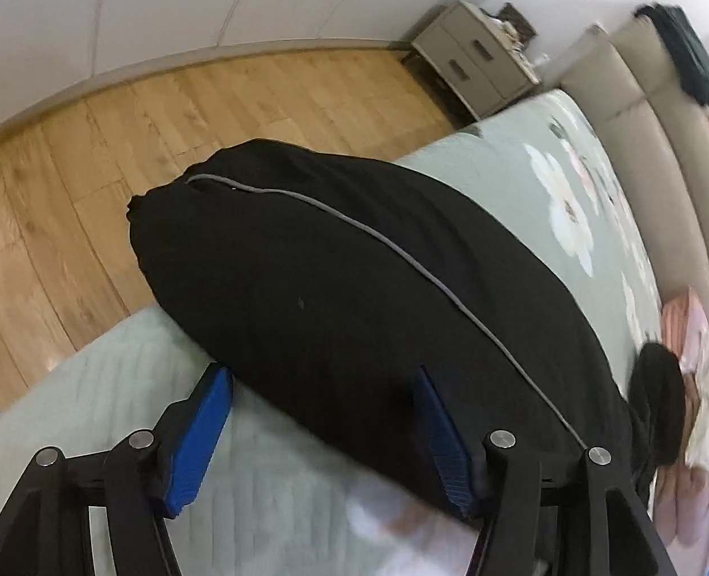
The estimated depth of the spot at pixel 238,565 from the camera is 89mm.
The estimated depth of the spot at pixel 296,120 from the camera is 1014mm.
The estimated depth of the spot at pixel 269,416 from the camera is 116mm.
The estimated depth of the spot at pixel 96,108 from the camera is 666mm.
